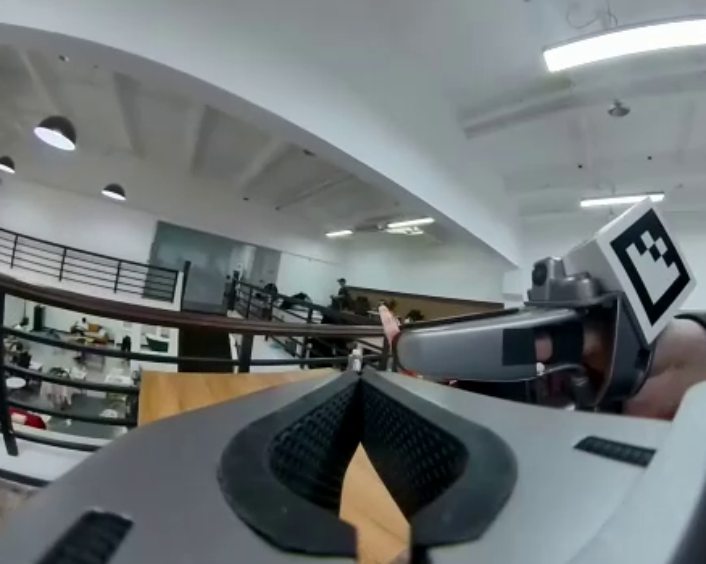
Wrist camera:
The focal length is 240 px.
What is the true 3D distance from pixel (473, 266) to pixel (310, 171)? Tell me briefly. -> Just about 3.93 metres.
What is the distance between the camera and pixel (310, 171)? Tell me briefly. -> Approximately 4.51 metres.
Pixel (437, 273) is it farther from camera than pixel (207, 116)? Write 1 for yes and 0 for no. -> 1
